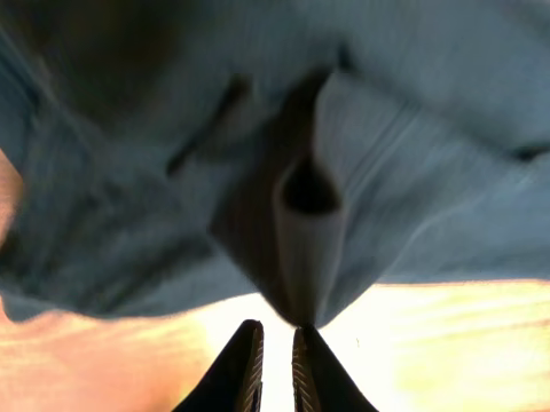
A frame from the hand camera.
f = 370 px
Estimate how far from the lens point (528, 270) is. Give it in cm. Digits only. 19.8
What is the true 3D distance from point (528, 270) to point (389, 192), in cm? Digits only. 10.8
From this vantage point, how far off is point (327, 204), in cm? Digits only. 15.1
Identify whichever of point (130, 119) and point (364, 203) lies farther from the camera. point (364, 203)
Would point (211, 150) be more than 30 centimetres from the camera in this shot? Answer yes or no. No
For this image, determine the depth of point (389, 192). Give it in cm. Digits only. 15.5
